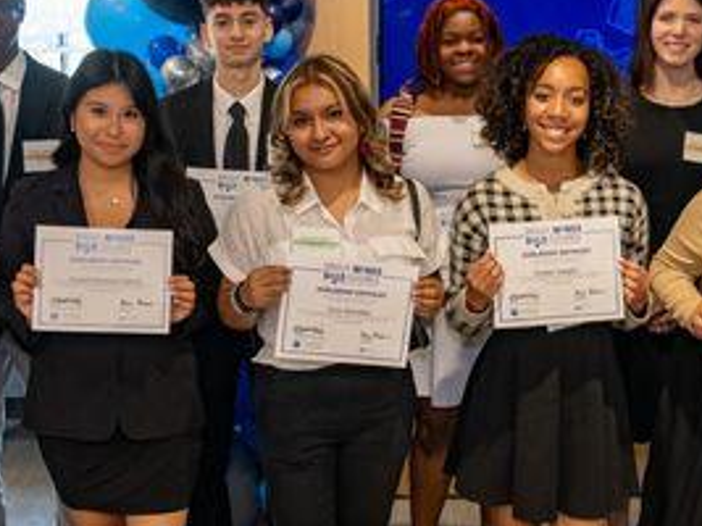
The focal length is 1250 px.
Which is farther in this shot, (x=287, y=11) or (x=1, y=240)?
(x=287, y=11)

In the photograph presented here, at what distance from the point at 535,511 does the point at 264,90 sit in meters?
1.33

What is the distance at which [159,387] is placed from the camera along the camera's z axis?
2.67m

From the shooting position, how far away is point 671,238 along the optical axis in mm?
2844

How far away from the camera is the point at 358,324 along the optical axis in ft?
8.54

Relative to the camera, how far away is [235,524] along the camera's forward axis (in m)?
3.89

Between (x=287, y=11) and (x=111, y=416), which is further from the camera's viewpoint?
(x=287, y=11)

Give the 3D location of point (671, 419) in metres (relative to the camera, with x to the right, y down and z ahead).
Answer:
(0.75, 0.37, 2.91)

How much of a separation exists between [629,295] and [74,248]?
3.87 feet

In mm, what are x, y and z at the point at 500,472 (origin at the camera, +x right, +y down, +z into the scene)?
(335, 467, 2777)

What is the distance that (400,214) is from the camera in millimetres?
2678

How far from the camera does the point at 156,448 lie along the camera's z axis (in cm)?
268

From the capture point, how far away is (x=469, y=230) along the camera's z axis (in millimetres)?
2749

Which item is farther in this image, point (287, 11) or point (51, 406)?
point (287, 11)

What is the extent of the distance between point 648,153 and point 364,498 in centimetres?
116

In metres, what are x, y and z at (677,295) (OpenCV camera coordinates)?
(0.72, 0.07, 2.74)

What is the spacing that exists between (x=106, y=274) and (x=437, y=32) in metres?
1.17

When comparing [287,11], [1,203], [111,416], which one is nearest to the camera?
[111,416]

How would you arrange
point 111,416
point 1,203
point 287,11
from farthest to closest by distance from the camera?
point 287,11
point 1,203
point 111,416

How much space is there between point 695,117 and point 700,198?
452mm

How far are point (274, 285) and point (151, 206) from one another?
0.33 meters

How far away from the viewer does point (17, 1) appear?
3.36m

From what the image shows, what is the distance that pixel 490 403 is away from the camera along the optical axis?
2.78 m
